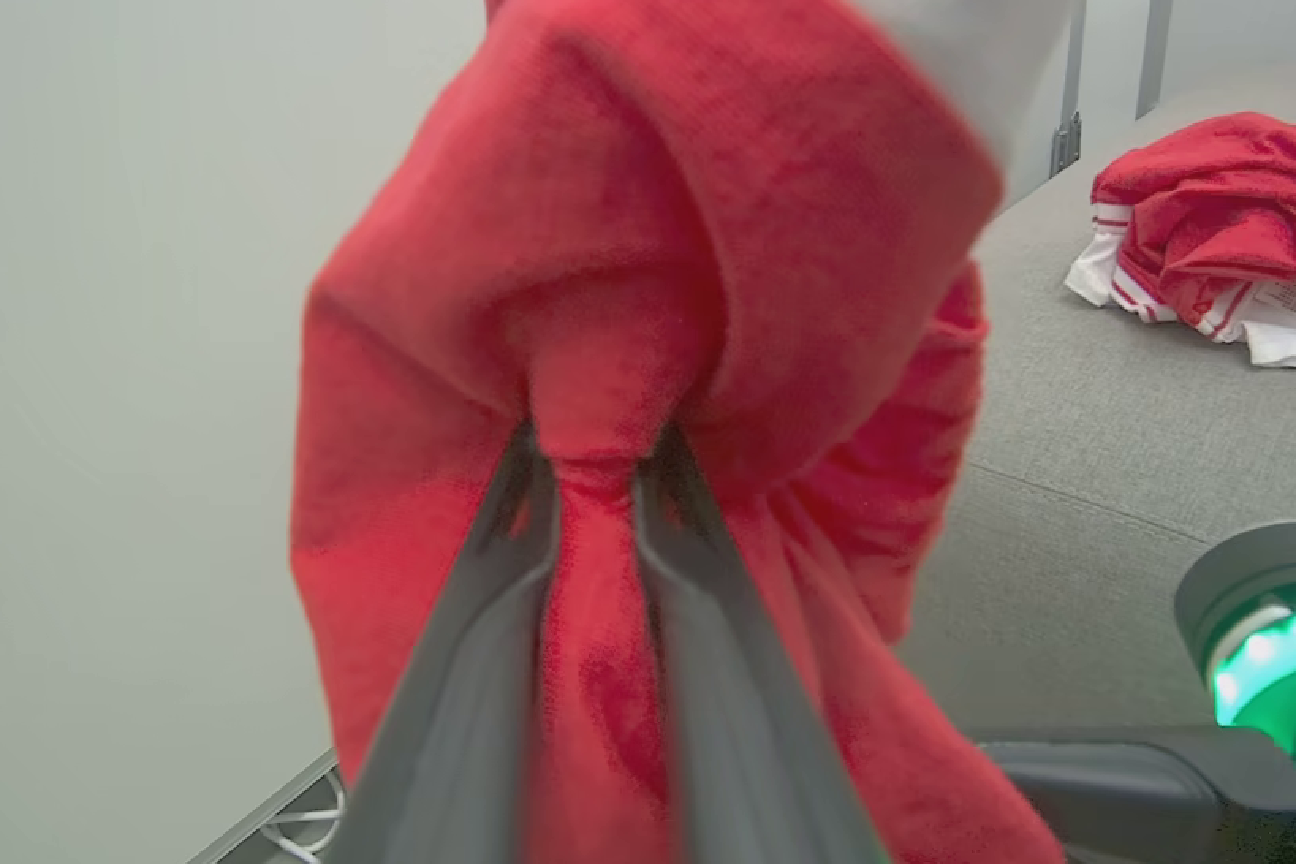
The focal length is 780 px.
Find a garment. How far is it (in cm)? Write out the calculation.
Location: (1252, 244)
Edge pixels: (1266, 365), (1292, 126)
Size in pixels = sqrt((1292 - 1266)^2 + (365 - 126)^2) = 240 px
Actual size ≈ 13.4 cm
Depth = focal length * actual size / size in pixels = 780 * 13.4 / 240 = 43.5 cm
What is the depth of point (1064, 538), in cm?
40.7
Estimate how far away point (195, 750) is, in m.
0.588
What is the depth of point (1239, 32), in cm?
122.2
